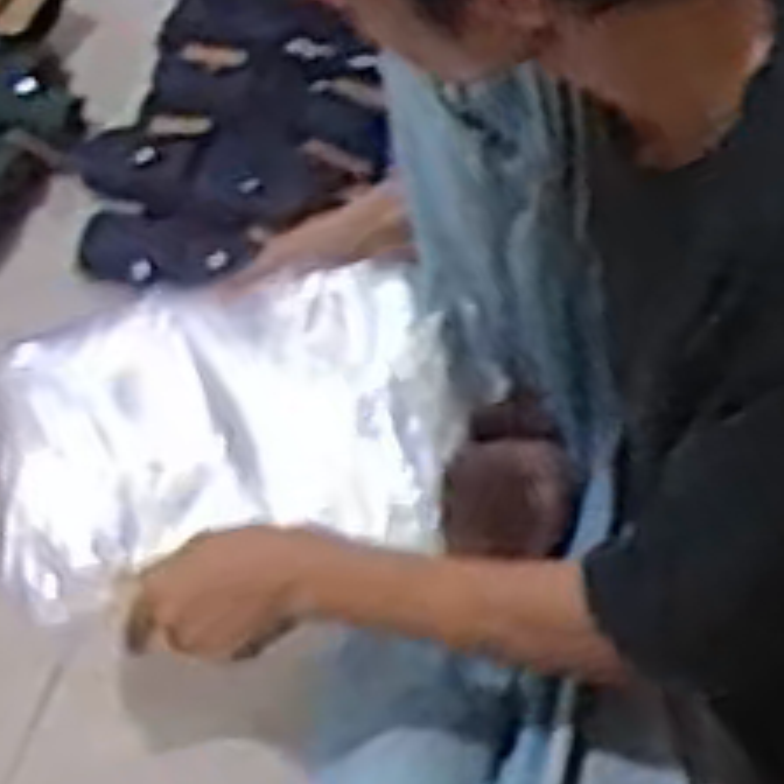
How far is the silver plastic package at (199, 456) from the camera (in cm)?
121.3
